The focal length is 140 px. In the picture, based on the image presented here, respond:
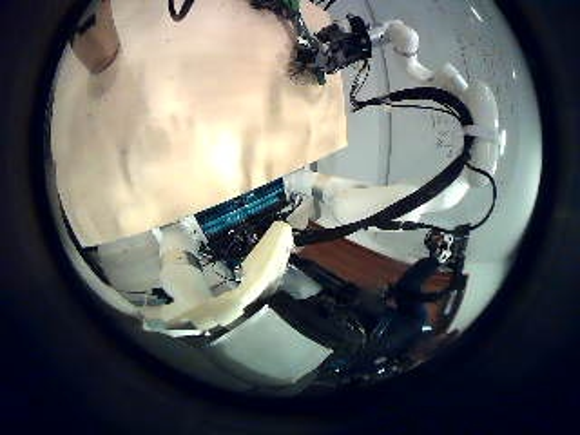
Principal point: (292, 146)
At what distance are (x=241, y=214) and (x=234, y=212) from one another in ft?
0.10

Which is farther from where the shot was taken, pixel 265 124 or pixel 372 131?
pixel 372 131

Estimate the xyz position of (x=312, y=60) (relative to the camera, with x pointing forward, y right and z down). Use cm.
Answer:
(37.6, 6.3, -26.6)

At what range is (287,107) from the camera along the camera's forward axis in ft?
1.42

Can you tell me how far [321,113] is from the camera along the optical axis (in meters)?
0.56

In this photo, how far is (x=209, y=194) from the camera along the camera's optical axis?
0.30 metres

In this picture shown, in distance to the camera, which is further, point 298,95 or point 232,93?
point 298,95

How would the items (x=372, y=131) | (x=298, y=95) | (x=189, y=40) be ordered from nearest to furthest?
(x=189, y=40)
(x=298, y=95)
(x=372, y=131)

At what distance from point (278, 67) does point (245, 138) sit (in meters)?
0.24

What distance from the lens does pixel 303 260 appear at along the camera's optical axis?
0.59 metres

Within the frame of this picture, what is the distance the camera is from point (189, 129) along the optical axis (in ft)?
0.84

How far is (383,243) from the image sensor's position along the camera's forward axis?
1.05 metres

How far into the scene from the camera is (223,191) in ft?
1.05

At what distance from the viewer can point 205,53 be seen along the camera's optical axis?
25.2cm

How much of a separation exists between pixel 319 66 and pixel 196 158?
0.43 m

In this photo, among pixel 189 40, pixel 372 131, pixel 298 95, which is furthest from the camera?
pixel 372 131

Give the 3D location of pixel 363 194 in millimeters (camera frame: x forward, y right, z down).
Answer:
(325, 188, 126)

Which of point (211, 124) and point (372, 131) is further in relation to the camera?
point (372, 131)

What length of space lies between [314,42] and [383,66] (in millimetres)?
789

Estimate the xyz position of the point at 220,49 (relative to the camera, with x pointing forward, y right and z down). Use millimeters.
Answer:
(274, -181, -245)

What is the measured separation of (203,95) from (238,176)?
221 mm

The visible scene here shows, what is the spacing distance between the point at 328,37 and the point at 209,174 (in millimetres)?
523

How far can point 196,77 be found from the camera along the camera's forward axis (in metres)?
0.25
